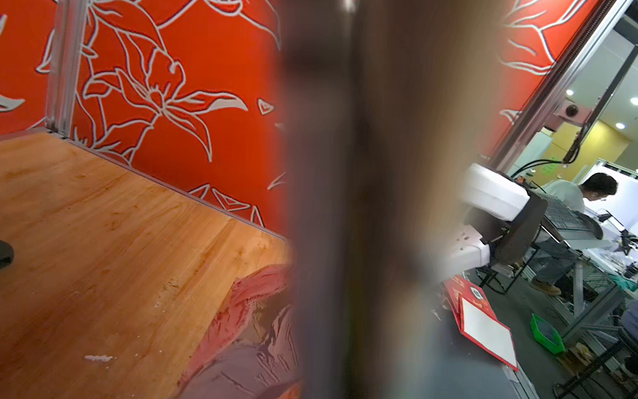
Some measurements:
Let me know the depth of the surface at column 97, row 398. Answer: About 33.9 cm from the camera.
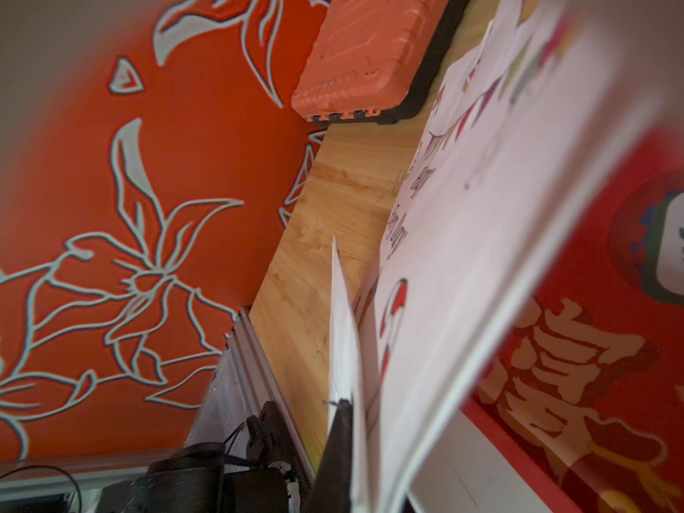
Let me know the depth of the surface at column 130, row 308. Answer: About 45.8 cm from the camera.
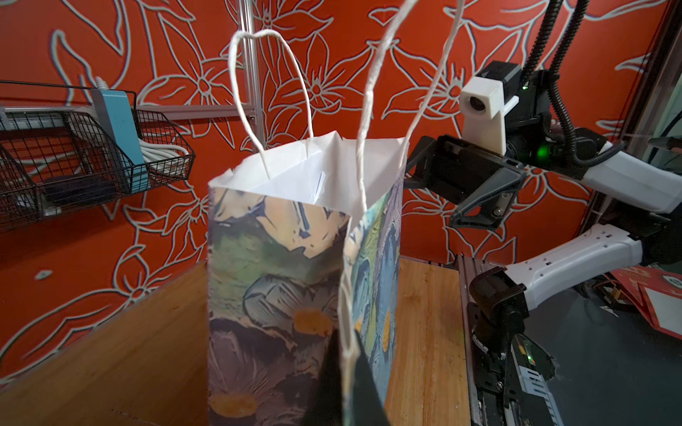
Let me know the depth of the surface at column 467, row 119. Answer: About 27.6 cm from the camera.
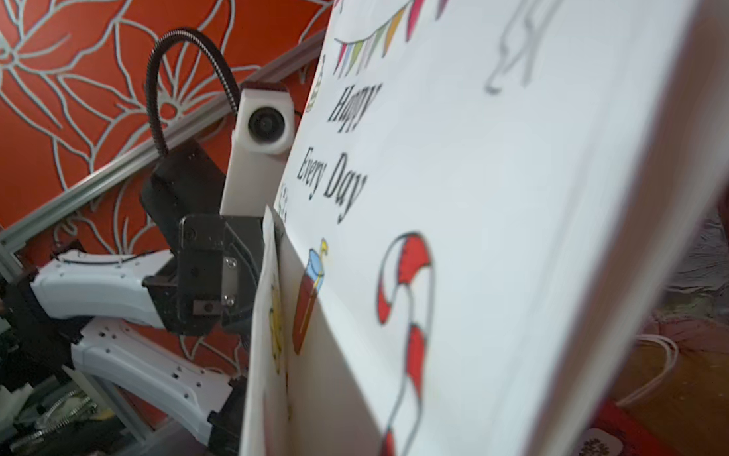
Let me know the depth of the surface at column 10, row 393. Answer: About 110.6 cm from the camera.
